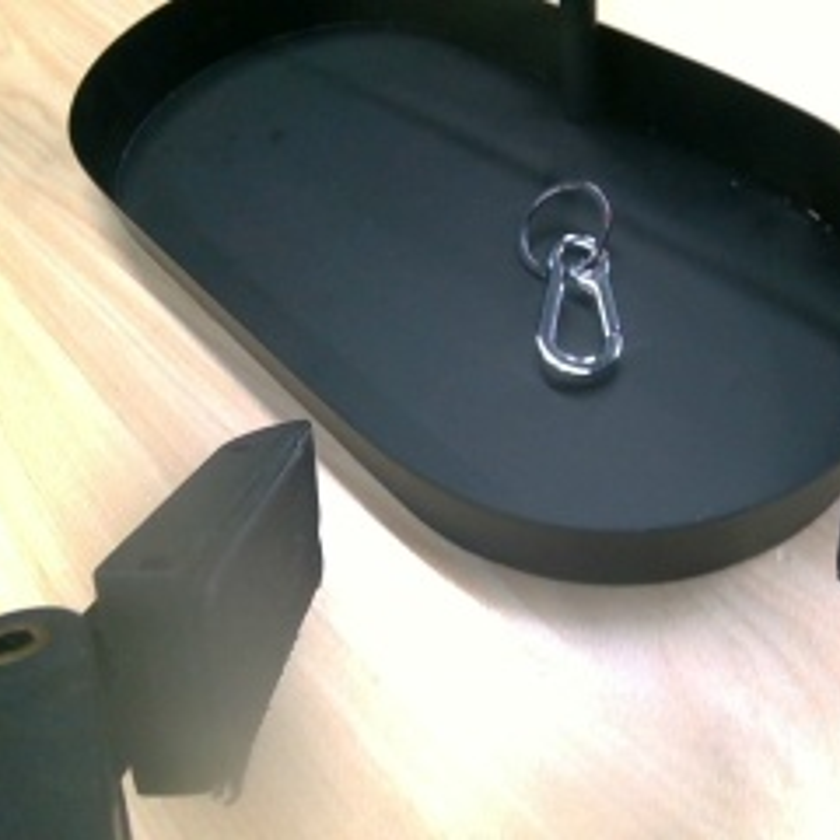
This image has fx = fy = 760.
Q1. A hand reaching in from which edge of the photo is more likely to knock the silver carabiner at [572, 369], left or right?
A1. right

Q2. Pulling the silver carabiner toward the side edge of the photo it's farthest from: right or left?
A2. left

